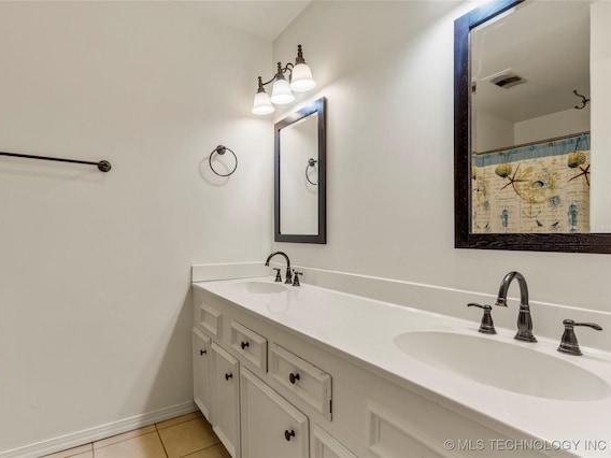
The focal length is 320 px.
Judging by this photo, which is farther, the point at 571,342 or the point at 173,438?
the point at 173,438

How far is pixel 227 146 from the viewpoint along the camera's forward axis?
210 cm

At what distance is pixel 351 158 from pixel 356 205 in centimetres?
25

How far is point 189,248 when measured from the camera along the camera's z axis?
6.42 feet

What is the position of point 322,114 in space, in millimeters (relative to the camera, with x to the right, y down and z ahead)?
(92, -648, 1808)

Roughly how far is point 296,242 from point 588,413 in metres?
1.57

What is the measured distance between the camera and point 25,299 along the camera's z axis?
1.52 meters

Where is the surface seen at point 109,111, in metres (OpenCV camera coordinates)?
(-1.08, -0.65, 1.73)

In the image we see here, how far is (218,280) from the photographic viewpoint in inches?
79.8

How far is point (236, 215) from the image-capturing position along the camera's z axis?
83.9 inches

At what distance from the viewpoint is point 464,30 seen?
1143 millimetres

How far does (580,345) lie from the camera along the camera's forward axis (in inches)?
34.7

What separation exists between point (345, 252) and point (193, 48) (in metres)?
1.59

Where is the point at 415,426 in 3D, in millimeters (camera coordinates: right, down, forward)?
(226, 406, 662)

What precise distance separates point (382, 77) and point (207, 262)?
1442mm

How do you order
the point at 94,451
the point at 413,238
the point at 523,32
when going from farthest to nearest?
the point at 94,451 → the point at 413,238 → the point at 523,32

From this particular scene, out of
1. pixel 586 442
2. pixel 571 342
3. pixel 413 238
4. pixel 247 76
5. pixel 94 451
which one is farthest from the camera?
pixel 247 76

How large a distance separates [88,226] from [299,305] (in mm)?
1222

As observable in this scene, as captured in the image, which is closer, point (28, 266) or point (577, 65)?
point (577, 65)

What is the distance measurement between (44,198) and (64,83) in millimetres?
603

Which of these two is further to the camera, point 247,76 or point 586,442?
point 247,76

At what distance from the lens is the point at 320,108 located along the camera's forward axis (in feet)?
5.98

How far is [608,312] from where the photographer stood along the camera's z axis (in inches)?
33.4
